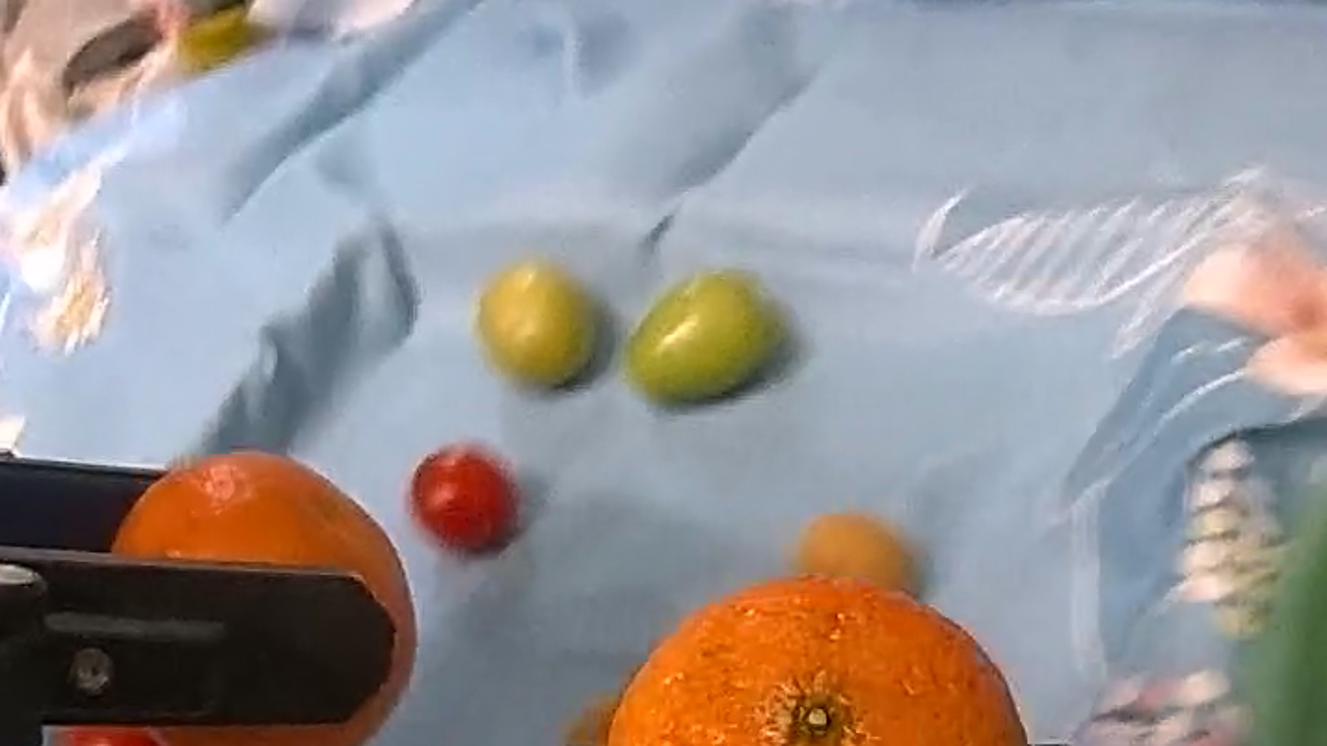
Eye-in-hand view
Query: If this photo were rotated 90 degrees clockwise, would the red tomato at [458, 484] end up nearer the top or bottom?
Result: top
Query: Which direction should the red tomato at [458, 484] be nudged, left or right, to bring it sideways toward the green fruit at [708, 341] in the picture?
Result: right
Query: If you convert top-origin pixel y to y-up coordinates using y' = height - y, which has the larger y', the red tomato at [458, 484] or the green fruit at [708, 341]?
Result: the green fruit
